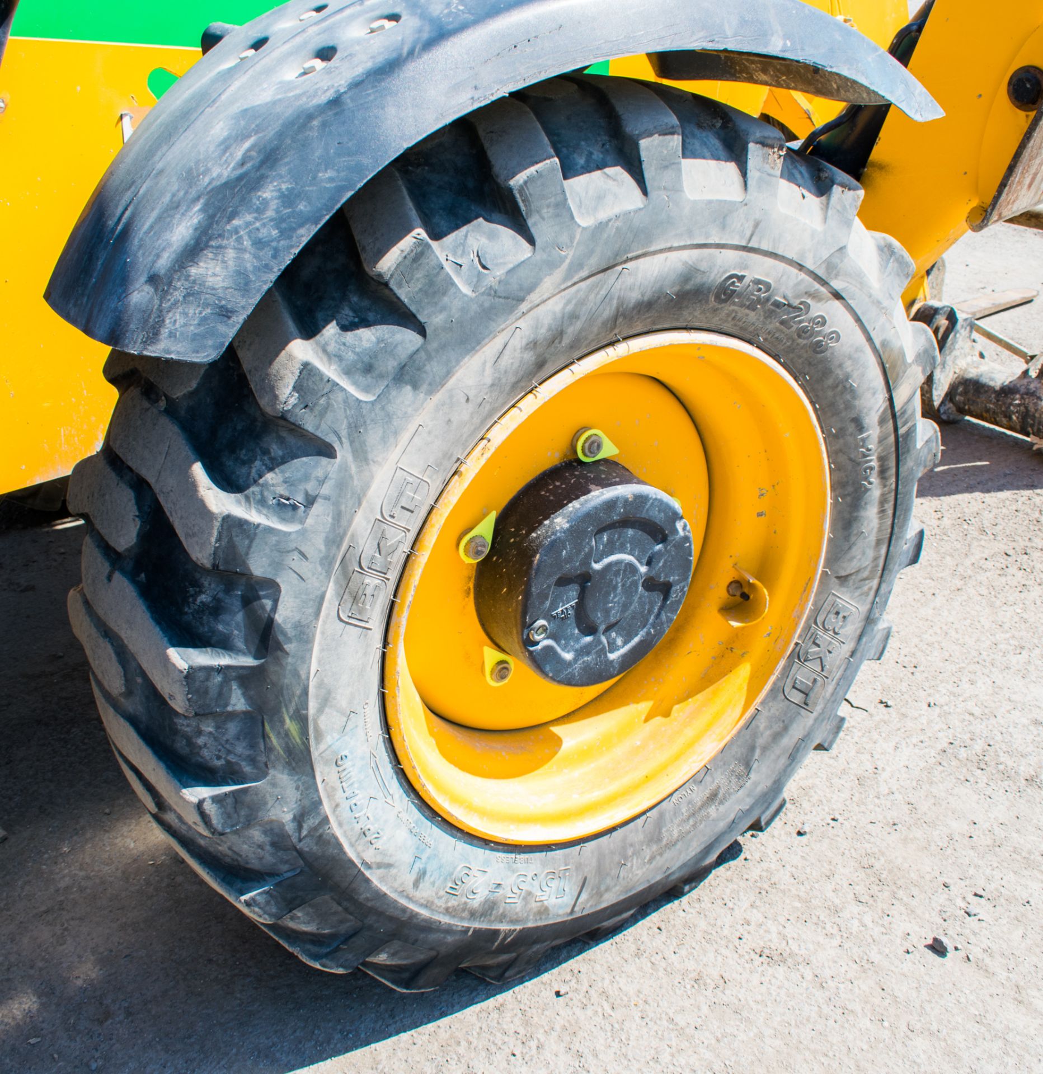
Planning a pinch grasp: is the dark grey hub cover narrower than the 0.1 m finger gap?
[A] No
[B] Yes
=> A
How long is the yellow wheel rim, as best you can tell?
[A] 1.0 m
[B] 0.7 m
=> B
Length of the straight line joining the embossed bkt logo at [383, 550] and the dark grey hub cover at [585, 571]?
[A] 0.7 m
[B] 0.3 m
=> B
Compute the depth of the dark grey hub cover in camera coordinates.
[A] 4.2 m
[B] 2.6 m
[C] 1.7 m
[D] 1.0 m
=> C
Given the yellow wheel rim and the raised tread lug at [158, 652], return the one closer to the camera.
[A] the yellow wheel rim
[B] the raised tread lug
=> B
